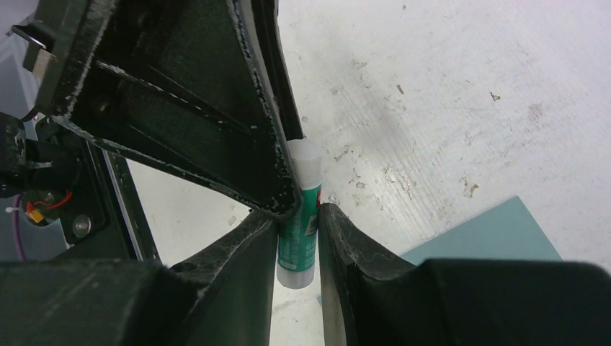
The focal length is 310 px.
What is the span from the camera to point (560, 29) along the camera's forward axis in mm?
305

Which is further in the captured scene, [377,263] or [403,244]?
[403,244]

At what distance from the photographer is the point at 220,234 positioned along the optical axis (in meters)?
0.369

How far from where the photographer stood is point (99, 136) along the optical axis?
0.311 ft

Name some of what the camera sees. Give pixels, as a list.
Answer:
- glue tube (299, 216)

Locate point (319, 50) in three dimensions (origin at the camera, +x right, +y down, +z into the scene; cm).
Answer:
(1.9, -14.5, 37.1)

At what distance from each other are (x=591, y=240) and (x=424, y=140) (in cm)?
16.7

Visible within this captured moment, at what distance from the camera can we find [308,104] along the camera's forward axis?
0.364 m

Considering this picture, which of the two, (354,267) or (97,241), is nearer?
(354,267)

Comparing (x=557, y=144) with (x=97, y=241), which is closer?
(x=557, y=144)

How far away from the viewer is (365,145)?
0.339 m

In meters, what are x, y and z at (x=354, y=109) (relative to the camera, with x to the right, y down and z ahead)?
(0.057, -0.070, 0.348)

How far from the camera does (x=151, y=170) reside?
0.409 meters

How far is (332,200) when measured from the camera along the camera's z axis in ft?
1.114

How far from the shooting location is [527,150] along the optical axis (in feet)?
0.974

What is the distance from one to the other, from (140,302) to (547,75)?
387mm

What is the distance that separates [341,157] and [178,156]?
252 millimetres

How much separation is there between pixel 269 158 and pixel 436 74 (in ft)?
0.939
